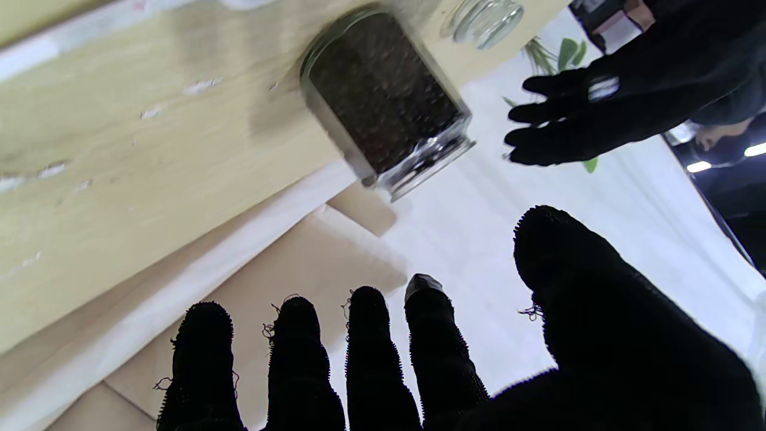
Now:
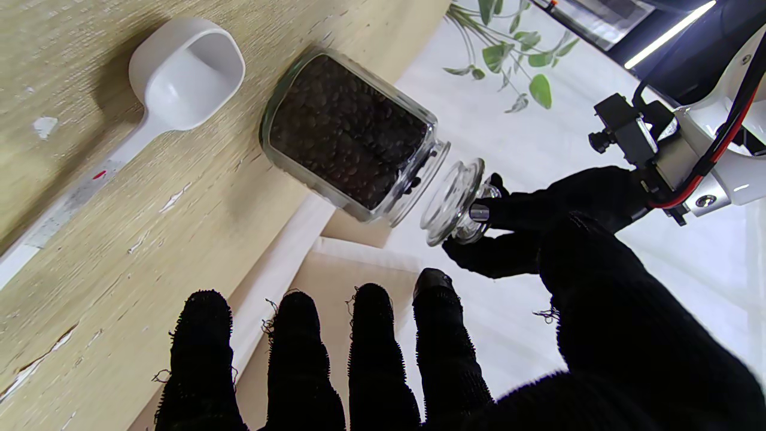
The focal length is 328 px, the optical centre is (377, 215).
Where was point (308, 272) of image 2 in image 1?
[303, 231]
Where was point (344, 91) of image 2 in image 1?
[395, 52]
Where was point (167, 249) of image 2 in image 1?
[178, 135]
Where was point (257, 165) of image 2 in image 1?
[290, 99]
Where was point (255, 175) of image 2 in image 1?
[284, 108]
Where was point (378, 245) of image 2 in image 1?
[376, 232]
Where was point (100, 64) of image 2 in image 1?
out of view
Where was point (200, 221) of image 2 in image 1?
[218, 125]
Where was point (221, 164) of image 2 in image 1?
[257, 76]
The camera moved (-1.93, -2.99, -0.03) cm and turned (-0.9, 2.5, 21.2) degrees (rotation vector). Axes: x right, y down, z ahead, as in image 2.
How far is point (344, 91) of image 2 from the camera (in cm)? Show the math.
In image 1: (395, 52)
Lens distortion: small
Corrected for the turn = (395, 52) rotated by (0.9, -2.5, -21.2) degrees = (319, 52)
Parallax in y = 52 − 91 = -39 px
Pixels from centre = 52 − 215 = -163 px
Depth = (focal length × move down − pixels from centre × move ahead) ÷ parallax = (328 × (-2.99) − (-163) × (-0.03)) ÷ (-39) = (-980.72 − 4.89) ÷ (-39) = -985.61 ÷ (-39) = 25.3 cm
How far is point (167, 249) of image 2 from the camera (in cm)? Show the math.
In image 1: (178, 135)
Lens distortion: small
Corrected for the turn = (178, 135) rotated by (0.9, -2.5, -21.2) degrees = (141, 210)
Parallax in y = 210 − 249 = -39 px
Pixels from centre = 210 − 215 = -5 px
Depth = (focal length × move down − pixels from centre × move ahead) ÷ parallax = (328 × (-2.99) − (-5) × (-0.03)) ÷ (-39) = (-980.72 − 0.15) ÷ (-39) = -980.87 ÷ (-39) = 25.2 cm
